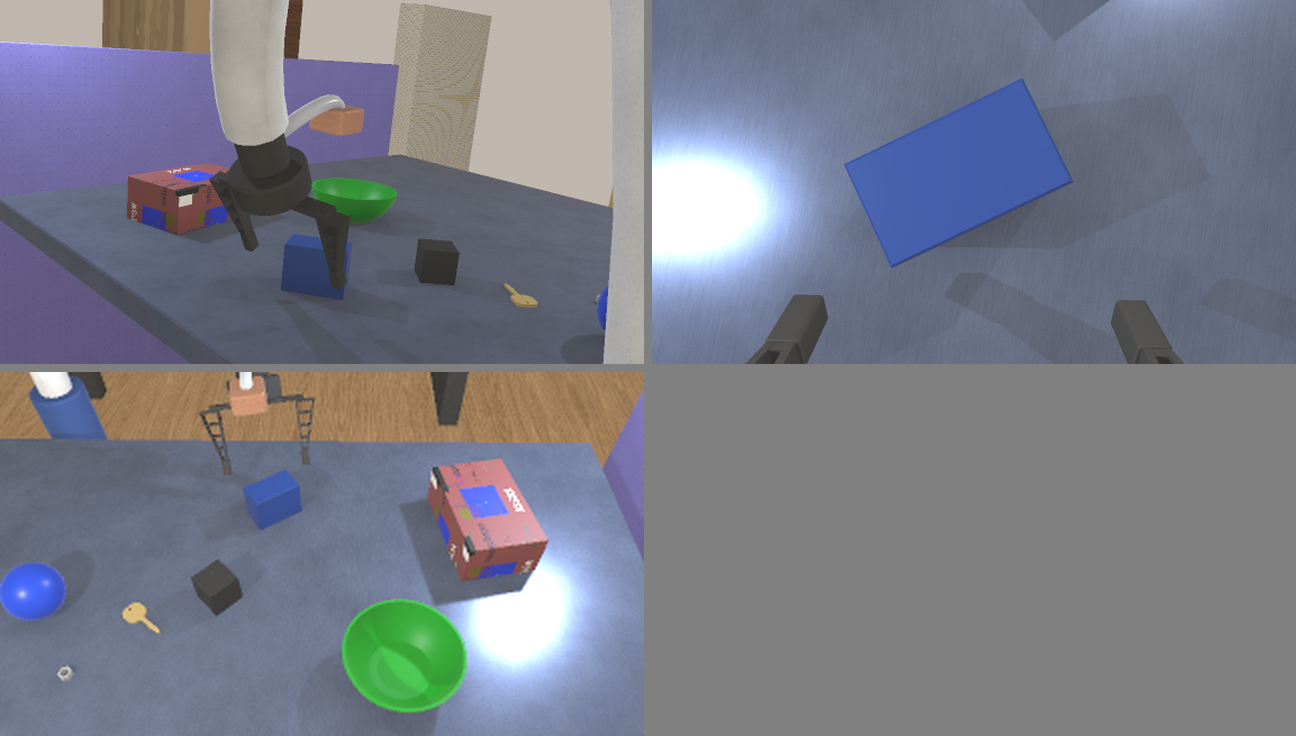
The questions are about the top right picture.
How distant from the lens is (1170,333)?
0.523 feet

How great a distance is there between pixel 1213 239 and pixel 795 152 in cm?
19.2

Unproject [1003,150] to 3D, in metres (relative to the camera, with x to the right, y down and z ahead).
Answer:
(0.009, -0.010, 0.115)

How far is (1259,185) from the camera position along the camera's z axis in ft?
0.53

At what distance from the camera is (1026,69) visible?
0.545 ft

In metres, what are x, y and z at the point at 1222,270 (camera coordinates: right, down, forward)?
(0.109, 0.039, 0.159)

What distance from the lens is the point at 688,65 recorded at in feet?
0.57

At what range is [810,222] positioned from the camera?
168 mm

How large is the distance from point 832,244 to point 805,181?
32 mm

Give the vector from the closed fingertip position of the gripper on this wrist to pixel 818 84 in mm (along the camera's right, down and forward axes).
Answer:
(-71, -89, 45)

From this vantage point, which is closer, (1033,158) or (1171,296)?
(1033,158)

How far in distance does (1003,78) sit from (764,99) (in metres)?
0.11

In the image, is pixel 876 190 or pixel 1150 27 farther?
pixel 1150 27

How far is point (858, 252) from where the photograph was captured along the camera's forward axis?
167 millimetres

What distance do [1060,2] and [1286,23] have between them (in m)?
0.10

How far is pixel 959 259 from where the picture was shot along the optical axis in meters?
0.16

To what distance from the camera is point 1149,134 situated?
0.16 metres

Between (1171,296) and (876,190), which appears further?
(1171,296)

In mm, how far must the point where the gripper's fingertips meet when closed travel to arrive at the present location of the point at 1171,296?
95

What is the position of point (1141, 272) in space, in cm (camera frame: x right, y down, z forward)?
(7.4, 4.0, 16.1)

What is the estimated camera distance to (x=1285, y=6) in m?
0.16

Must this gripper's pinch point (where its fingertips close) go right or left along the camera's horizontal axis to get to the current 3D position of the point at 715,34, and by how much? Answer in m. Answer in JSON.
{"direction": "left", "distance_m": 0.121}

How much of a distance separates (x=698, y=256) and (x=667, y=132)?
0.197 feet

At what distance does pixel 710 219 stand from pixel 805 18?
104 mm
